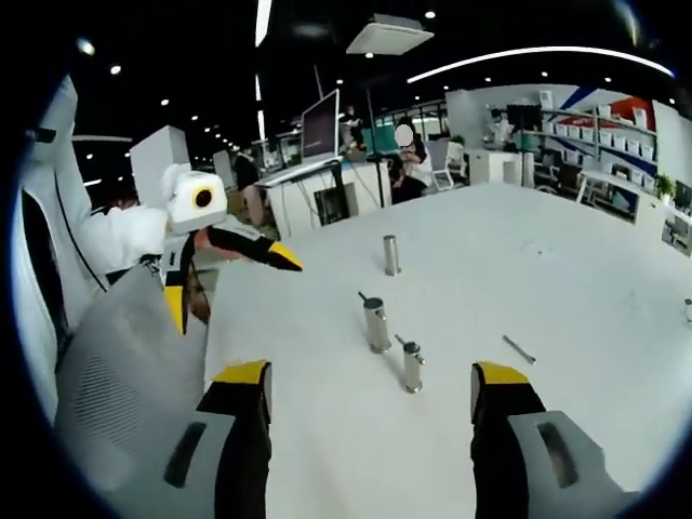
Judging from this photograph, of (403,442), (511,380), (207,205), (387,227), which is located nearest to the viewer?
(511,380)

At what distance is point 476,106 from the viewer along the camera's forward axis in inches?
154.10

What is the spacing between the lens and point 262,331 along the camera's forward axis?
0.977 feet

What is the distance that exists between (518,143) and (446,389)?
13.702ft

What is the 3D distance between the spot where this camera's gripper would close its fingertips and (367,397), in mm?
93

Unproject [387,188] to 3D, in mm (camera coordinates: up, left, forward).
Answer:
(768, -287, 2229)

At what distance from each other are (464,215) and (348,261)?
347mm

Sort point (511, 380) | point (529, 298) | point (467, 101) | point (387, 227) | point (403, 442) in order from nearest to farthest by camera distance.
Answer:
1. point (511, 380)
2. point (403, 442)
3. point (529, 298)
4. point (387, 227)
5. point (467, 101)

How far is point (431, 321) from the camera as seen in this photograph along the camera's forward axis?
26.7 centimetres

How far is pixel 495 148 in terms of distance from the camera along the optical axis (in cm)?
347.8

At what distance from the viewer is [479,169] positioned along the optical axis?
2.88 metres

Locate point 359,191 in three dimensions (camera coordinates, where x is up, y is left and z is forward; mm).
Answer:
(715, -3, 2185)

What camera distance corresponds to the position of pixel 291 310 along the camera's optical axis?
1.088ft

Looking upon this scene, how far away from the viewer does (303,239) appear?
59.0cm

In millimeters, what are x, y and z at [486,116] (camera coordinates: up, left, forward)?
(3410, -2911, 3866)

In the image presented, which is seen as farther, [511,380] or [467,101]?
[467,101]

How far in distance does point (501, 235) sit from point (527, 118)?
3799 mm

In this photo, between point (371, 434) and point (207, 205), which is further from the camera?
point (207, 205)

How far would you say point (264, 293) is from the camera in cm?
38.7

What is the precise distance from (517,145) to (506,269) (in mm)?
3943

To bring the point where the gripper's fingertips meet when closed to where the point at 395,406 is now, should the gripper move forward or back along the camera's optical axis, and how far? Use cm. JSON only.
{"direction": "forward", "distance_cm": 5.4}

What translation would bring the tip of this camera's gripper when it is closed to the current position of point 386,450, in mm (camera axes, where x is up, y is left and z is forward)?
(-90, -18, 16)

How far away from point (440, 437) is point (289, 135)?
5322mm

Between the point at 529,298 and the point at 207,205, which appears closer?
the point at 207,205

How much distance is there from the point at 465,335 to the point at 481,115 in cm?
578.2

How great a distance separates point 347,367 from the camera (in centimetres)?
22.9

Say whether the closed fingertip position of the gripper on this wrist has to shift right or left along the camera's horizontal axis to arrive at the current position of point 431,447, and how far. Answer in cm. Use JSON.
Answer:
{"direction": "right", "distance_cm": 5.5}
